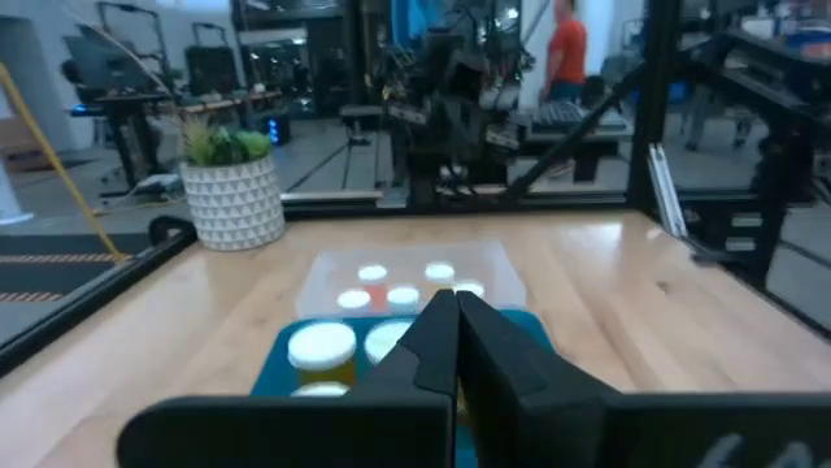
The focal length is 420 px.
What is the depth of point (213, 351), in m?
0.39
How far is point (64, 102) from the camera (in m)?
4.65
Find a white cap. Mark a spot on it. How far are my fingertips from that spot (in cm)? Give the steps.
Where the fingertips would meet: pixel (457, 311), depth: about 11.0 cm
White cap: pixel (321, 343), depth: about 27.8 cm
Forward = object depth - fingertip depth = 27.8 - 11.0 = 16.8 cm
Right of the fingertips: about -7.5 cm
Down from the fingertips: about 5.1 cm
Total distance = sqrt(forward^2 + right^2 + down^2) = sqrt(16.8^2 + (-7.5)^2 + 5.1^2) = 19.1 cm
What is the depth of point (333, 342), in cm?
27.9
